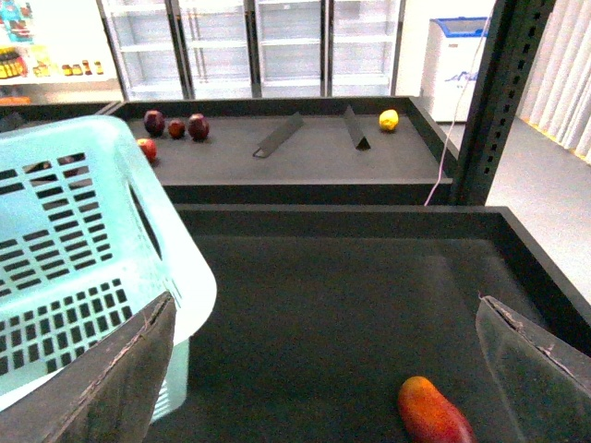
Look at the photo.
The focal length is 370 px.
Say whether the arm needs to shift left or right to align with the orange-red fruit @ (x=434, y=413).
right

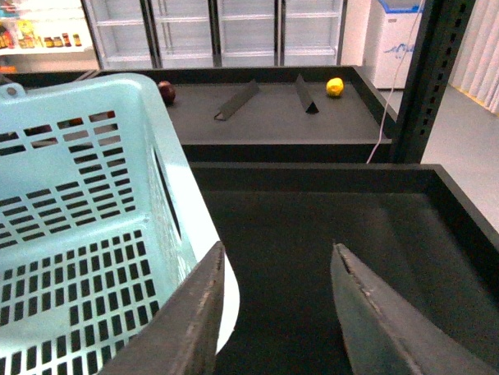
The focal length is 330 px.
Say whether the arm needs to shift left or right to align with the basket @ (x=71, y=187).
left

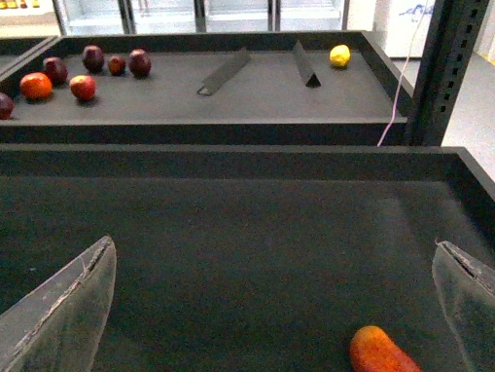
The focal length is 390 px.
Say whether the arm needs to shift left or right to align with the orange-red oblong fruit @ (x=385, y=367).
right

